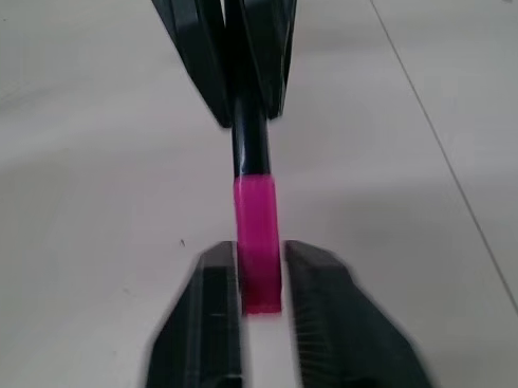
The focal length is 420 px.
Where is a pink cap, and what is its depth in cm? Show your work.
Pixel: (254, 189)
Opposite edges: (253, 174), (262, 313)
Apparent span = sqrt((262 - 253)^2 + (313 - 174)^2) = 139 px
Real span: about 3.2 cm
Depth = focal length * real span / apparent span = 420 * 3.2 / 139 = 9.7 cm
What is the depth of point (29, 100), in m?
0.276
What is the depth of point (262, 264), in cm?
9.4
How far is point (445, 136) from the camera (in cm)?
24.6
